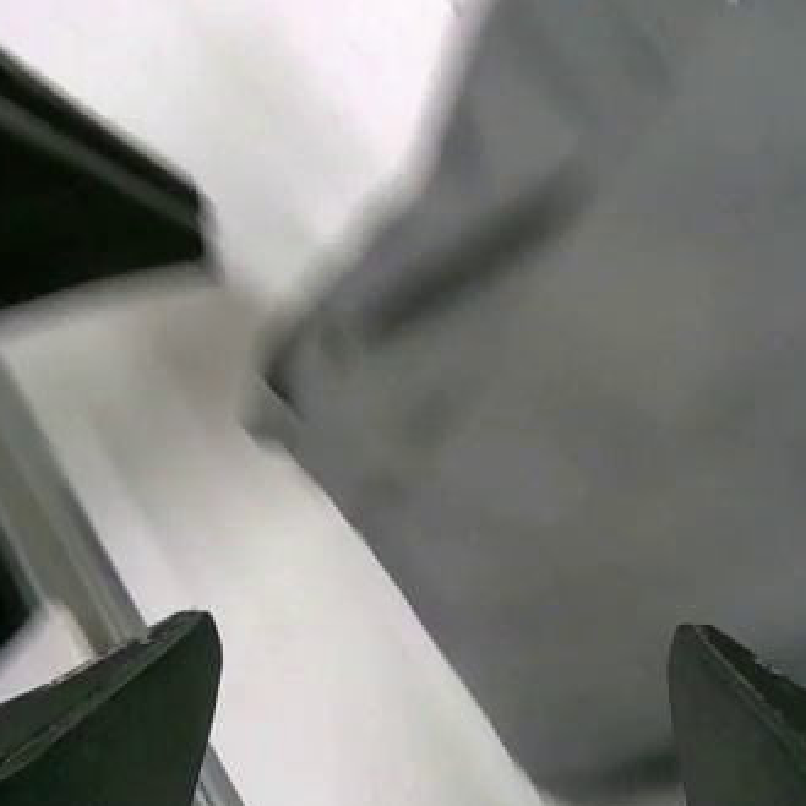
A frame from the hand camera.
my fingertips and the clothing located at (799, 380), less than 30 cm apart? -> Yep.
